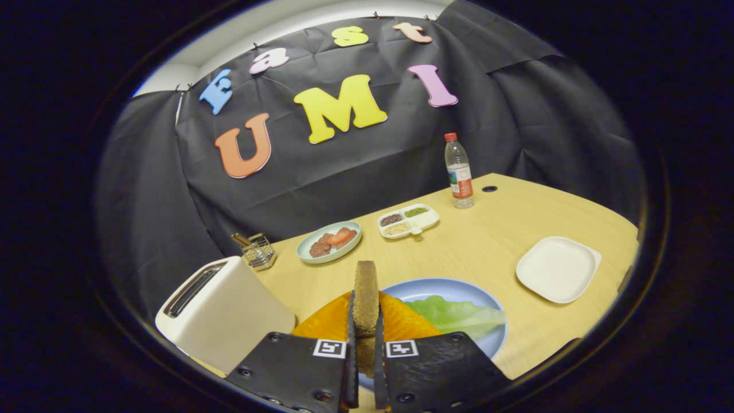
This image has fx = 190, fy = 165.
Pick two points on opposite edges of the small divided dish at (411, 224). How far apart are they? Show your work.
Real size ≈ 16.3 cm
Opposite edges: (380, 230), (436, 212)
Size in pixels = √((436 − 380)² + (230 − 212)²) = 59 px
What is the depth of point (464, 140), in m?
0.76
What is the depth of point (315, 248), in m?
0.50
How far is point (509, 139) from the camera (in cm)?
70.8
